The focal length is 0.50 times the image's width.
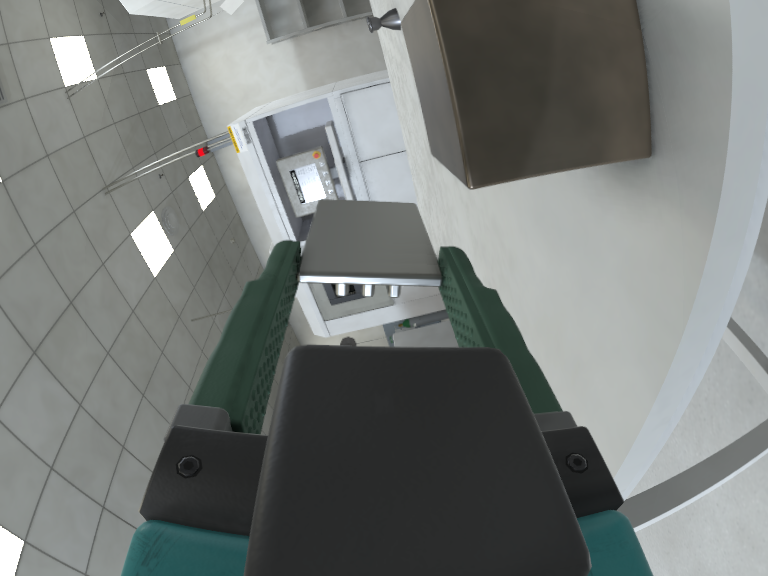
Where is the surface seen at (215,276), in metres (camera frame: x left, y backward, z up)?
(2.685, -5.677, 0.183)

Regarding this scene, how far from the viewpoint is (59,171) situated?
259.7 centimetres

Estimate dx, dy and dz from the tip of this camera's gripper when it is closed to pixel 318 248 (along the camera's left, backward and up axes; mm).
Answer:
(23, 2, 5)

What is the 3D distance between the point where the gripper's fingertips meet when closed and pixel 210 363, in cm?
9.3

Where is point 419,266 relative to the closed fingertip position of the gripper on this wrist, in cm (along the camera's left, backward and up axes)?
(-2.1, 1.0, -0.3)

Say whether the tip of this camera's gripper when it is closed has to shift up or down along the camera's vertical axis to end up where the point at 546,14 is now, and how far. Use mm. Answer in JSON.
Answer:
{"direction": "up", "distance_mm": 81}

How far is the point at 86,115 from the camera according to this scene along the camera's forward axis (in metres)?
2.99

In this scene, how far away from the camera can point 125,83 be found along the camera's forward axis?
3.72 metres

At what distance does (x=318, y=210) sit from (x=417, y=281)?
0.272 feet

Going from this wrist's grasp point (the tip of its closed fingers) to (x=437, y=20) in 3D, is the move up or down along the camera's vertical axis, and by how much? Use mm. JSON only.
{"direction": "up", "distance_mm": 73}

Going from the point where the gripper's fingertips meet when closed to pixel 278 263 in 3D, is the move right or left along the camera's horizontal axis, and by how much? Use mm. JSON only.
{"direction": "left", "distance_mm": 34}

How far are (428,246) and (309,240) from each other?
0.180 ft

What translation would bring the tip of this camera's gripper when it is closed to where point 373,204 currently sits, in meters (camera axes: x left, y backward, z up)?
(0.000, -0.051, 0.036)

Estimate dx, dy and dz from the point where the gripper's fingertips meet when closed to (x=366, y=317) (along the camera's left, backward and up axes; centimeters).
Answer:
(17.8, -383.9, -32.3)

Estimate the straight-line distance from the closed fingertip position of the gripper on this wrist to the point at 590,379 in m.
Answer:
0.19

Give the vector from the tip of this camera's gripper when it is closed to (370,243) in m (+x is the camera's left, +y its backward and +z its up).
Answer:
(0.000, -0.005, 0.008)

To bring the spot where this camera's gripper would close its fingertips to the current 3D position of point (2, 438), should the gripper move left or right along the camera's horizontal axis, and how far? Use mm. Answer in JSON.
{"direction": "left", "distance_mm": 2641}

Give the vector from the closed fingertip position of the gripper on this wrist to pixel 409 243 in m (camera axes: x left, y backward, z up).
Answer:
(-0.018, -0.008, 0.008)

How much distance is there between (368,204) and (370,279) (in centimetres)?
8.1

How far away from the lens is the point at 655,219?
13.6 cm
